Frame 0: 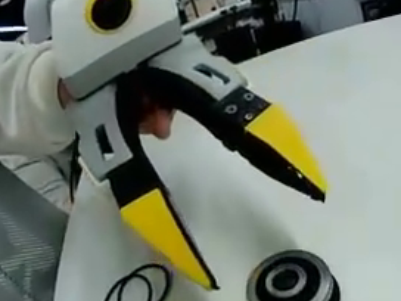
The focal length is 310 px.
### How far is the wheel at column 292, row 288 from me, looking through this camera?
approximately 12.4 cm

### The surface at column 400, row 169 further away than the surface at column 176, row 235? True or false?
true

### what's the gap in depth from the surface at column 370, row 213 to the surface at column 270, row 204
approximately 4.7 cm

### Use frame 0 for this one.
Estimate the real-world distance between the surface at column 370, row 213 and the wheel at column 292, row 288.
approximately 7.6 cm

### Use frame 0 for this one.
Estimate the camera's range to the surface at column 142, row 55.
approximately 17.6 cm

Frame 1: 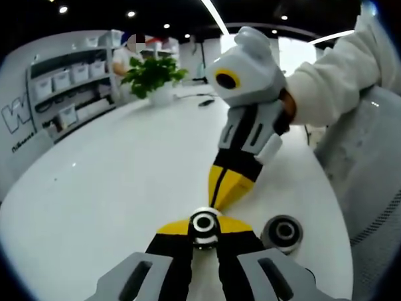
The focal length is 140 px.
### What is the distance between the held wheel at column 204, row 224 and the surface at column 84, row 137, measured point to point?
approximately 65.1 cm

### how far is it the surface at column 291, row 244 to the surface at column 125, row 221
approximately 18.2 cm

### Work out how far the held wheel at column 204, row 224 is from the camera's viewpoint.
approximately 12.1 cm

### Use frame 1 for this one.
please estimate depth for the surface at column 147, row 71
approximately 58.7 cm

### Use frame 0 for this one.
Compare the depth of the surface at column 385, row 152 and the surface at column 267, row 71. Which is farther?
the surface at column 267, row 71

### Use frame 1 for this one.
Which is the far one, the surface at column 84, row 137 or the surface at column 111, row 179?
the surface at column 84, row 137

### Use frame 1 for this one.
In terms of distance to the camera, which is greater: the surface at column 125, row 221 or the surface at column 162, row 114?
the surface at column 162, row 114

